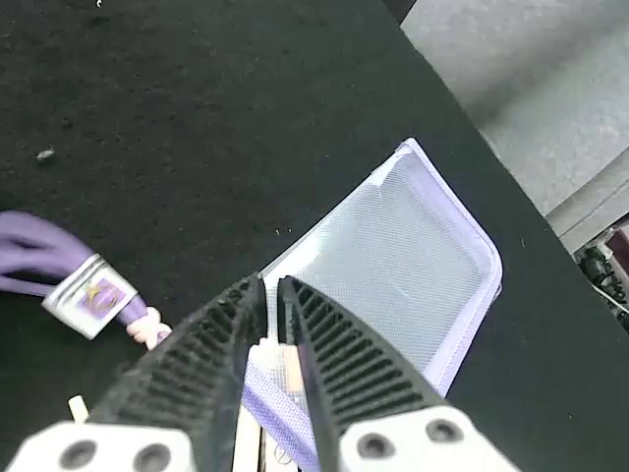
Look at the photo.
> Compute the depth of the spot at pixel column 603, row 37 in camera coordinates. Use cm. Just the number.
50.3
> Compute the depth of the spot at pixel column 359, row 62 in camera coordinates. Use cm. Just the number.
36.5
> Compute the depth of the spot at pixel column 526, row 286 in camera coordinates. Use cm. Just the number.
34.6
